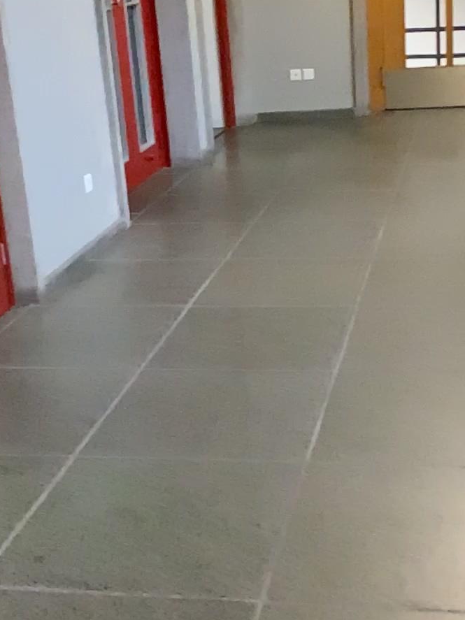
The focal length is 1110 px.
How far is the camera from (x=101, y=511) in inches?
115

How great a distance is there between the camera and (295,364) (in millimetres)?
3809

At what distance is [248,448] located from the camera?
322 centimetres

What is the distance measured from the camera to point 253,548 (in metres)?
2.70

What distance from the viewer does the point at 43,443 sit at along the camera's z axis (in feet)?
11.0

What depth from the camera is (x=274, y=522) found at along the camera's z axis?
111 inches
